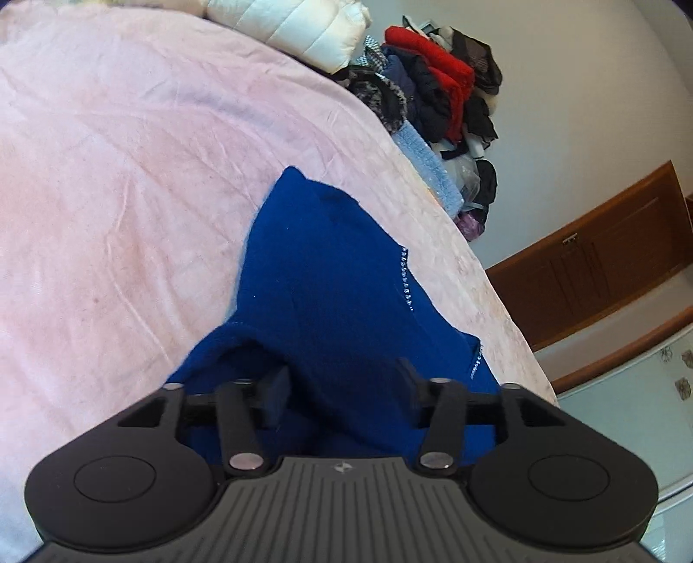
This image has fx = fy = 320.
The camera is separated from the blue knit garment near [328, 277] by 22.1cm.
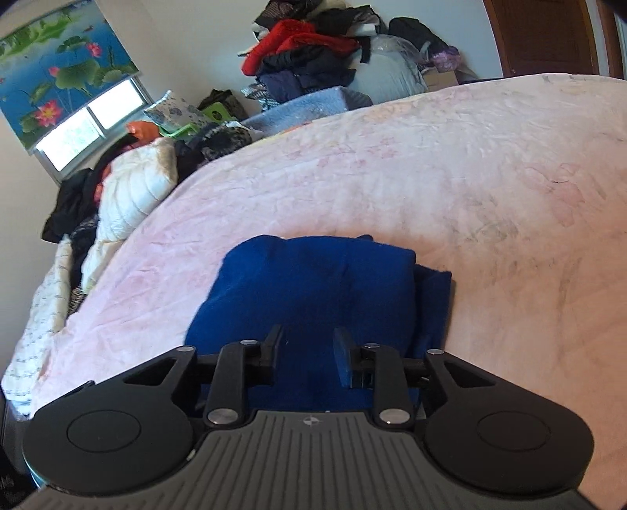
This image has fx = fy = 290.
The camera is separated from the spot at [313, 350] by 20.1cm.
